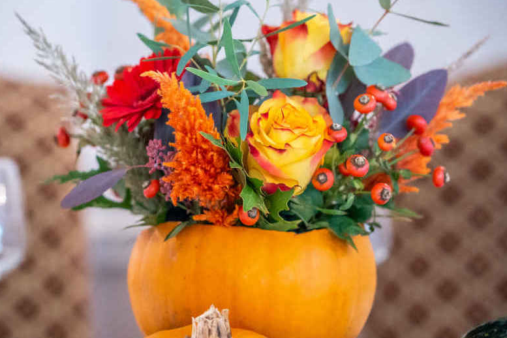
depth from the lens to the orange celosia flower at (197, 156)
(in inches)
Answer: The orange celosia flower at (197, 156) sits about 28 in away.
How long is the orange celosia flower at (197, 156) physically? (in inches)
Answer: close to 4 in
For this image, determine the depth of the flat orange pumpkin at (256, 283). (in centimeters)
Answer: That's 76 cm.
